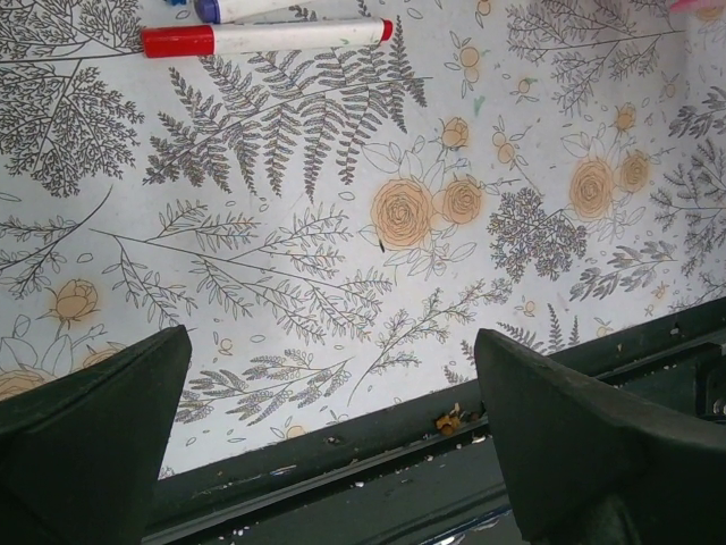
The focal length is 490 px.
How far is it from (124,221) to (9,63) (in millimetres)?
78

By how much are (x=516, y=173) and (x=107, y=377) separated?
0.273 m

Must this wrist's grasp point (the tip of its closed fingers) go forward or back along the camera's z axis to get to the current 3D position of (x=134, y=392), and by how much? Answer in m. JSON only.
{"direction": "back", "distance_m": 0.042}

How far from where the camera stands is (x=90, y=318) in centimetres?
22.0

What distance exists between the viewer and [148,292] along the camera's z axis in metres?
0.229

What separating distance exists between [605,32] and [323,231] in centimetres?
23.2

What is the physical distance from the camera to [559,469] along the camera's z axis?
95 millimetres

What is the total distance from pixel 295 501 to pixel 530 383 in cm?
21.7

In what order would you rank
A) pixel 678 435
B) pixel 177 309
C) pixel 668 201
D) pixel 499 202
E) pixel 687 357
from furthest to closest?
1. pixel 687 357
2. pixel 668 201
3. pixel 499 202
4. pixel 177 309
5. pixel 678 435

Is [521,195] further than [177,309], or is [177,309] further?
[521,195]

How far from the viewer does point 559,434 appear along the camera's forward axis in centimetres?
9.5

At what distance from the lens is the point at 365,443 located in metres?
0.298

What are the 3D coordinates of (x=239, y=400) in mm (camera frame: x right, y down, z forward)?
(-66, 68, 256)

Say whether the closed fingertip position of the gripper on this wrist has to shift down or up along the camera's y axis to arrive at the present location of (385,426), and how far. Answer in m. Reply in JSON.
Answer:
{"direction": "down", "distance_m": 0.075}

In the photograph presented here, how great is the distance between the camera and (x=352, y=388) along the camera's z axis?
283 mm

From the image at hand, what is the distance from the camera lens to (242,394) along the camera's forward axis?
256 mm

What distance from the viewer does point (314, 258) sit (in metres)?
0.262

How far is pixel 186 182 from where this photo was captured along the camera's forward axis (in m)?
0.230

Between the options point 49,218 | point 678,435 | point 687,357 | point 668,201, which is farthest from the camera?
point 687,357

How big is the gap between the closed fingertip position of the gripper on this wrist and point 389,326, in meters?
0.142

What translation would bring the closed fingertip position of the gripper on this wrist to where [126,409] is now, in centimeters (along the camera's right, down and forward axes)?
(-4.1, 0.9, -4.7)

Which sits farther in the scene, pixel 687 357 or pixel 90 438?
pixel 687 357

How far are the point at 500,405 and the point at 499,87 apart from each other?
0.227 meters

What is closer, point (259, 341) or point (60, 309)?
point (60, 309)

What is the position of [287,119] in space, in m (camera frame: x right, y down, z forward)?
(-0.039, -0.077, 0.246)

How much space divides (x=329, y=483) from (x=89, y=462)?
0.225 m

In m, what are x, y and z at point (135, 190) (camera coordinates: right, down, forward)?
(-0.106, -0.038, 0.221)
